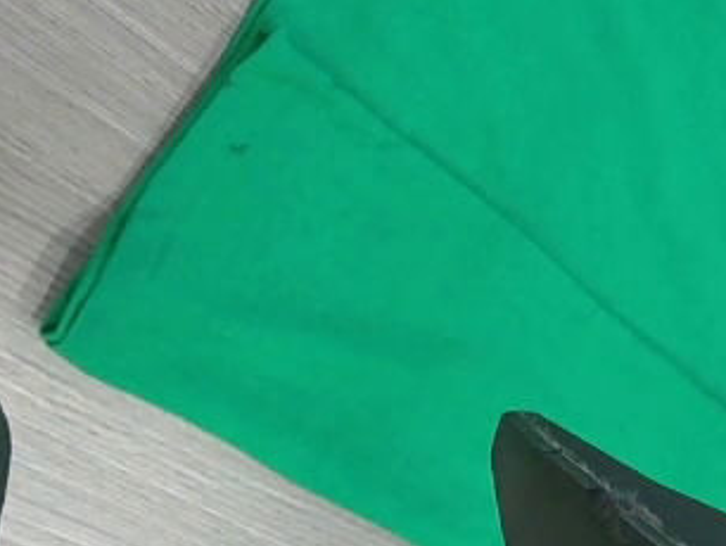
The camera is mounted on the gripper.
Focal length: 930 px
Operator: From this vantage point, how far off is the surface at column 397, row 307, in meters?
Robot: Around 0.357 meters
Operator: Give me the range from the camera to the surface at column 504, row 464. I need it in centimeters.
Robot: Around 14.4 centimeters
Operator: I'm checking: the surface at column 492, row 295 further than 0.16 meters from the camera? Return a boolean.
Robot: True
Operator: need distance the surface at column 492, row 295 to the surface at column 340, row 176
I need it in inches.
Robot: Around 3.3 inches
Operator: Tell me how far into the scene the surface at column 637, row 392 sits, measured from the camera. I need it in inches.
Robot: Around 16.6 inches
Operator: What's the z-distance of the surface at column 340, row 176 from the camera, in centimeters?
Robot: Around 33.6 centimeters
